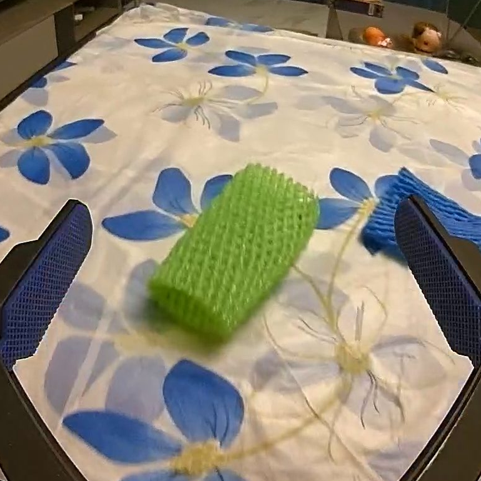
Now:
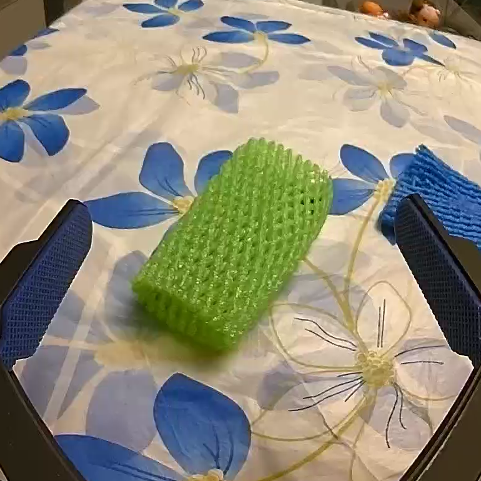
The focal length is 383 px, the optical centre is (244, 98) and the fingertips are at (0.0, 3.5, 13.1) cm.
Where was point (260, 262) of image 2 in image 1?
[253, 266]
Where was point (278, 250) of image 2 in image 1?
[269, 257]
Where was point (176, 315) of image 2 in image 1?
[184, 310]
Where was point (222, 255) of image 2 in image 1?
[221, 260]
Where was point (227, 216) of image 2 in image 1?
[226, 228]
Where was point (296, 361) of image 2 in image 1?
[284, 350]
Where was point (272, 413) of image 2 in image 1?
[262, 393]
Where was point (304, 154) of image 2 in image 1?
[295, 177]
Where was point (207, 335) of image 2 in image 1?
[209, 326]
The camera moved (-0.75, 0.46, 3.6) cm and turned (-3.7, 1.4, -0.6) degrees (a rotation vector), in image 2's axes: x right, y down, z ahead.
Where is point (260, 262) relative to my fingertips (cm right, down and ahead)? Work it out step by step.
Match in image 1: (253, 266)
Lens distortion: too large to triangulate
Depth ≈ 14.7 cm
Right of the camera ≈ 0.7 cm
Down from the camera ≈ 6.8 cm
Offset = (right, down, depth) − fingertips = (0.7, 6.8, 14.7) − (0.0, 3.5, 13.1) = (0.7, 3.3, 1.6) cm
Is that point where the fingertips would close? no
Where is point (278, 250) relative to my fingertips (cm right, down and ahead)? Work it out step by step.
Match in image 1: (269, 257)
Lens distortion: too large to triangulate
Depth ≈ 15.6 cm
Right of the camera ≈ 1.5 cm
Down from the camera ≈ 6.6 cm
Offset = (right, down, depth) − fingertips = (1.5, 6.6, 15.6) − (0.0, 3.5, 13.1) = (1.5, 3.1, 2.5) cm
Is that point where the fingertips would close? no
